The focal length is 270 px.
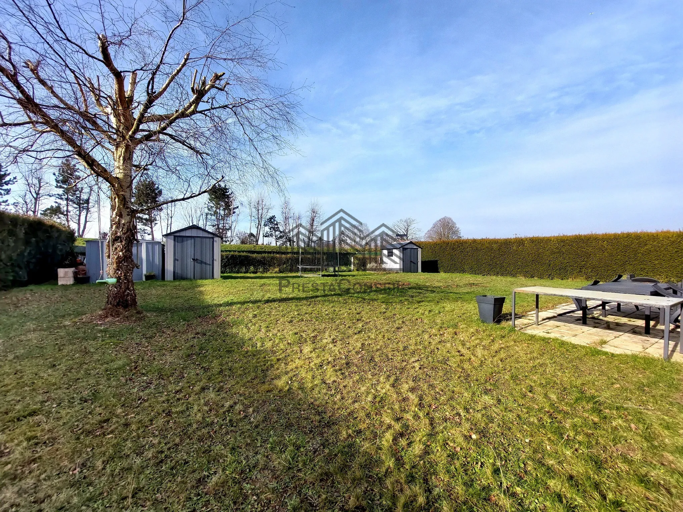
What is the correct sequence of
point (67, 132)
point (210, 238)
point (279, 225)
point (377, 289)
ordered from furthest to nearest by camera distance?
point (279, 225), point (210, 238), point (377, 289), point (67, 132)

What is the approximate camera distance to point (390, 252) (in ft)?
66.2

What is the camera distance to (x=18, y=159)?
12.2 feet

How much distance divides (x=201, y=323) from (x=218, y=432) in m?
3.37

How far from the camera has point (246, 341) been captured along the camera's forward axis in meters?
4.17

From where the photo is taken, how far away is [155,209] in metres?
5.68

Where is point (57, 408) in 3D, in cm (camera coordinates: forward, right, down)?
(236, -249, 134)

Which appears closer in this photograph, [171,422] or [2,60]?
[171,422]

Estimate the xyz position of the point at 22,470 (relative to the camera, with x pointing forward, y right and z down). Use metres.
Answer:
(1.70, -2.02, 1.36)

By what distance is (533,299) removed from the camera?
7.89 m

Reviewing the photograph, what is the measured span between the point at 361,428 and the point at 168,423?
5.21ft

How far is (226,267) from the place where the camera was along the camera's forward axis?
15094 millimetres

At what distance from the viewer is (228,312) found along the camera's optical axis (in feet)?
19.0

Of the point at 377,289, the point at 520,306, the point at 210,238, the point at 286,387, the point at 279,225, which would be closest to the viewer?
the point at 286,387

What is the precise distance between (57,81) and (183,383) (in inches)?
174

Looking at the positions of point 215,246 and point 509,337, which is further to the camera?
point 215,246

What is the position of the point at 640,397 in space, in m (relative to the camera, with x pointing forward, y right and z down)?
(2.54, 2.83, 1.34)

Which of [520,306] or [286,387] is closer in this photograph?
[286,387]

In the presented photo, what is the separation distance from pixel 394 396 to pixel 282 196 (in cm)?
495

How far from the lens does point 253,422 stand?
2271mm

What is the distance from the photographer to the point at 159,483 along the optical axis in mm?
1649

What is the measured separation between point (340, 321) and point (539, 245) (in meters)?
14.7

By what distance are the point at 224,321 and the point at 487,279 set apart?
13772 mm
